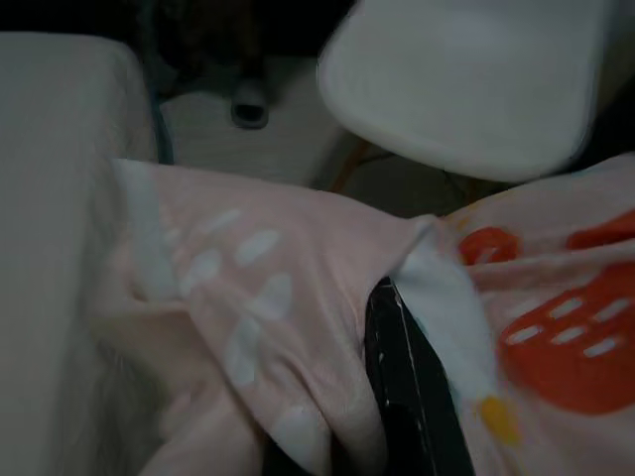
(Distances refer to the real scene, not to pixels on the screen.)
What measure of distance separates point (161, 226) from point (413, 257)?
0.247 ft

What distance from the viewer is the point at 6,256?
0.436 meters

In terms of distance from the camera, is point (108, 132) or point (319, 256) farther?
point (108, 132)

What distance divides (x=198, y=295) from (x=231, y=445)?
0.035m

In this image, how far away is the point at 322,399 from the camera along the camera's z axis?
0.229 ft

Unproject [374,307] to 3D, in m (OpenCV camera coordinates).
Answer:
(0.011, 0.015, 0.084)

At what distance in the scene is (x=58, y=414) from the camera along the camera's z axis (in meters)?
0.340

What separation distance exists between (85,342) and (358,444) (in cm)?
40.0

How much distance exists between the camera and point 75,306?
39.6cm

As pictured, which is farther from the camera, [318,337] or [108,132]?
[108,132]

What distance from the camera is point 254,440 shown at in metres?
0.074

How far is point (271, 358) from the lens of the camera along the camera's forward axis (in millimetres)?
76

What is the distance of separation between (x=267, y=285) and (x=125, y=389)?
0.396 meters

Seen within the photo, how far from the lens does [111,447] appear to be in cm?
37.7

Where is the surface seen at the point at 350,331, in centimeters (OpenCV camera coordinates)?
(0.6, 1.9, 8.0)

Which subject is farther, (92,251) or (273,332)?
(92,251)

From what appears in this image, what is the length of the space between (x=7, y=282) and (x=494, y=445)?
0.482 meters

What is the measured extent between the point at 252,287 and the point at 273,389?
0.088 ft

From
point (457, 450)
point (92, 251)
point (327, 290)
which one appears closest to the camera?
point (457, 450)

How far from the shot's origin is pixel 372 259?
4.06 inches

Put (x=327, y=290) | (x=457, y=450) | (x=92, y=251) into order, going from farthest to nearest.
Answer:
(x=92, y=251) > (x=327, y=290) > (x=457, y=450)

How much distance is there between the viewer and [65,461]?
0.329 meters

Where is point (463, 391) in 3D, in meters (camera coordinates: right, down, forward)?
(0.035, 0.038, 0.100)
